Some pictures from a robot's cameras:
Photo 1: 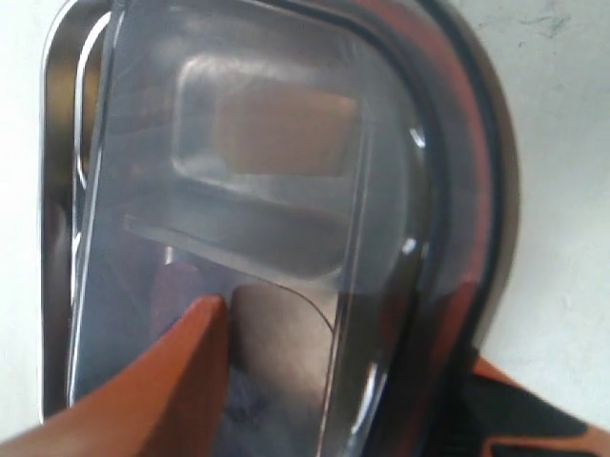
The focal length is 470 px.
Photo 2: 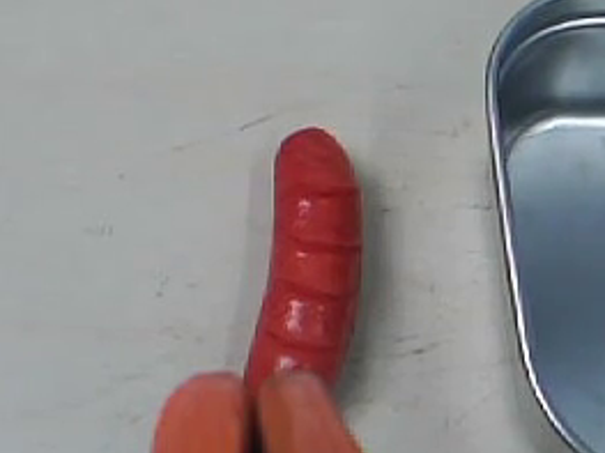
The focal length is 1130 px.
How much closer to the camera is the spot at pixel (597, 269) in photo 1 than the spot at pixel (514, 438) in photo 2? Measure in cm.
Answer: 20.2 centimetres
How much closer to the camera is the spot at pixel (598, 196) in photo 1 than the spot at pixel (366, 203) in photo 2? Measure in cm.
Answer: 23.1 centimetres
